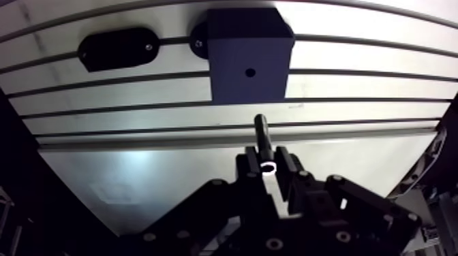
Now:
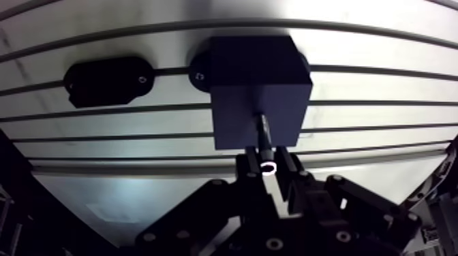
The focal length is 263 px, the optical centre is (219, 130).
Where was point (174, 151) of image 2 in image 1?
[175, 121]
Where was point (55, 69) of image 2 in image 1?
[70, 41]
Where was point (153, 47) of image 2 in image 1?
[158, 18]
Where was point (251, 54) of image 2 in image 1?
[241, 19]
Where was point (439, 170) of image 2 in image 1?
[430, 149]
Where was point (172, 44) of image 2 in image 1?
[175, 15]
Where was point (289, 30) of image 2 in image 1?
[275, 3]
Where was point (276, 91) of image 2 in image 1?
[262, 44]
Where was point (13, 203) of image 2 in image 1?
[13, 205]
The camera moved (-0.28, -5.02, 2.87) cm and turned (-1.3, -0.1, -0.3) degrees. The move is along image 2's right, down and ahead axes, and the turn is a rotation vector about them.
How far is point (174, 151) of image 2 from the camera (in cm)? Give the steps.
In image 1: (175, 121)
Lens distortion: small
With the camera's turn undone = (175, 121) rotated by (1.3, 0.1, 0.3) degrees = (175, 115)
Disparity in y = 115 - 151 = -36 px
Pixels from centre = 115 - 130 = -15 px
Depth = (focal length * move down - pixels from centre * move ahead) / disparity = (263 * (-5.02) - (-15) * 2.87) / (-36) = (-1320.26 - (-43.05)) / (-36) = -1277.21 / (-36) = 35.5 cm
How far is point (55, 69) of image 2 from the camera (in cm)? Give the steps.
In image 1: (70, 41)
Lens distortion: too large to triangulate
Depth ≈ 23.9 cm
